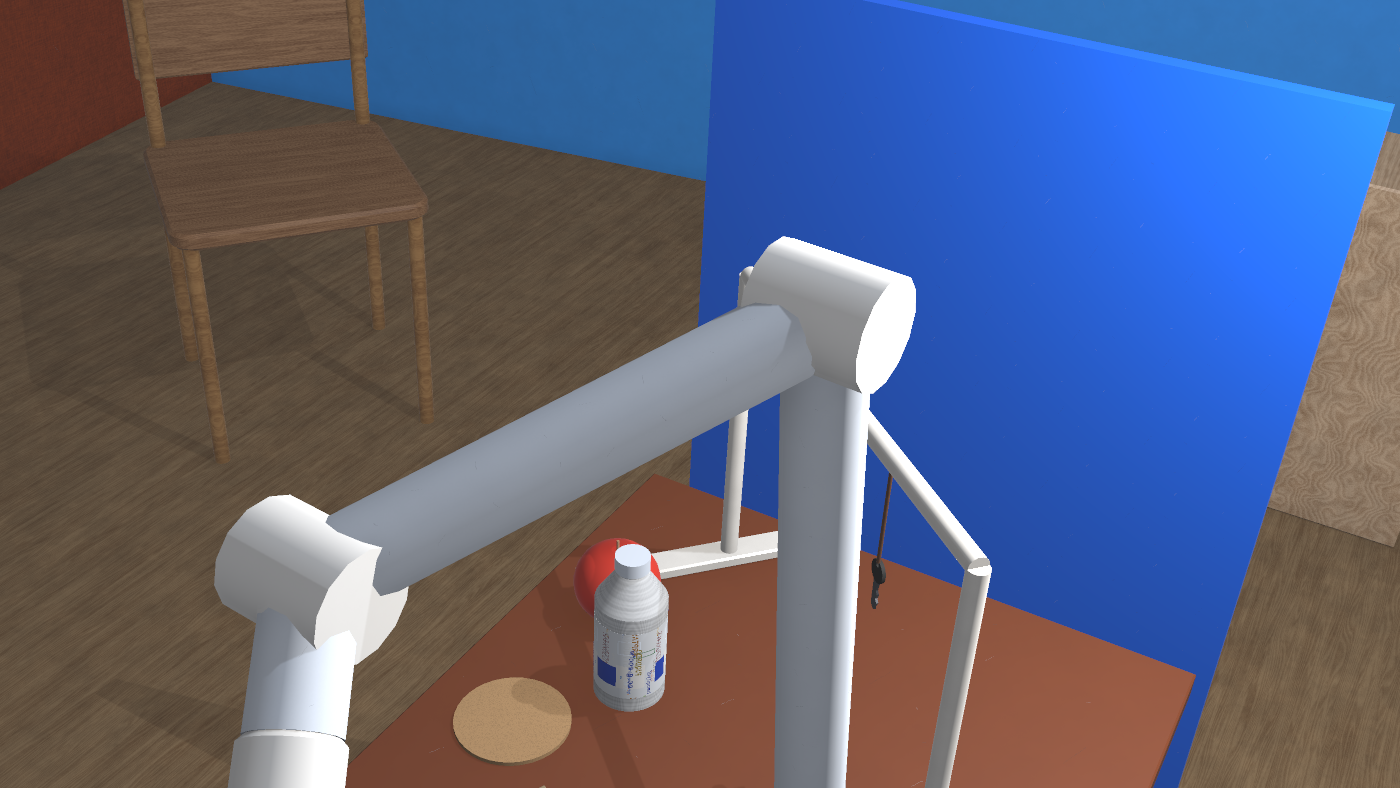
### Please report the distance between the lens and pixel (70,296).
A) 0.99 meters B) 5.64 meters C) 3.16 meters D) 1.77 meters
C

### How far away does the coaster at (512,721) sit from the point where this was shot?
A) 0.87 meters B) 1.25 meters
B

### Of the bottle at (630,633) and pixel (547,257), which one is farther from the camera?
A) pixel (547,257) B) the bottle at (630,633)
A

